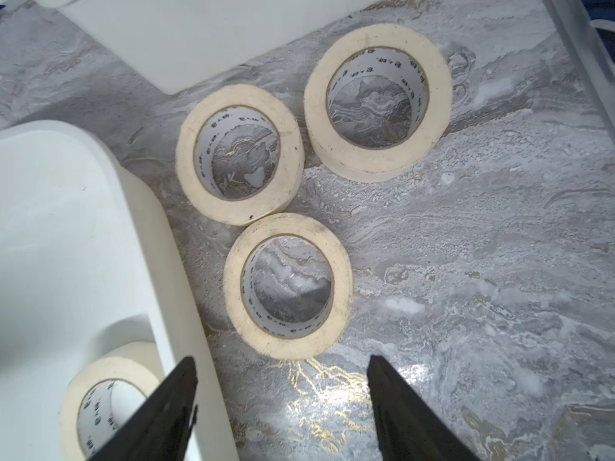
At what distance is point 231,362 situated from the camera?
25.2 centimetres

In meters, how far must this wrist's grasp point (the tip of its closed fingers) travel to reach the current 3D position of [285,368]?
0.171

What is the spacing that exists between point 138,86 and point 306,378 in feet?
1.114

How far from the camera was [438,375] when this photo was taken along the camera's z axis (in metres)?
0.240

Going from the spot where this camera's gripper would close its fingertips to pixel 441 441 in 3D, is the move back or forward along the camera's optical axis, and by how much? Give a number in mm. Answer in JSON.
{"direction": "back", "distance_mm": 33}

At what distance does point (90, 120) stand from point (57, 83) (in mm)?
67

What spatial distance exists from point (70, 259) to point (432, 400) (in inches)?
15.19

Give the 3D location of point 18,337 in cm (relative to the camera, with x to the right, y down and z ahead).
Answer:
(-32.1, 11.1, 26.1)

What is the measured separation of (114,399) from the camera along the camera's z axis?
0.830 feet

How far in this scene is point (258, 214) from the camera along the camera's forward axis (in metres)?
0.219

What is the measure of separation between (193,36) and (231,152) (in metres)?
0.095

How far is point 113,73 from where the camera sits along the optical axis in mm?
274

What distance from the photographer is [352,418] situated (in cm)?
24.3

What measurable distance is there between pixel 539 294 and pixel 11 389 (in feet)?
1.744

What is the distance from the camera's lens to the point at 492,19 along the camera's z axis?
0.250 m

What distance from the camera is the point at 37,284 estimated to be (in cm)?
26.3

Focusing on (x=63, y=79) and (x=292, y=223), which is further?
(x=63, y=79)

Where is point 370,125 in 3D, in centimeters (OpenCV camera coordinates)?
(5.9, -9.5, 25.4)

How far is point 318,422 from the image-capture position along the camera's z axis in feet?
0.804

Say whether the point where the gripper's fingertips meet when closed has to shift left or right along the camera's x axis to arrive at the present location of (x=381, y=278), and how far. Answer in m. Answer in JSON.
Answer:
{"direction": "right", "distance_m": 0.075}

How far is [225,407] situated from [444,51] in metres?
0.382

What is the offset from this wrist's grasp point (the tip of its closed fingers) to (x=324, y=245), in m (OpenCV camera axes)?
(0.021, -0.038, 0.119)

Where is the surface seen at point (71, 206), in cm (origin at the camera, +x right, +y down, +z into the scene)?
(-26.4, -2.5, 26.6)

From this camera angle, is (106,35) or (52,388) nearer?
(106,35)
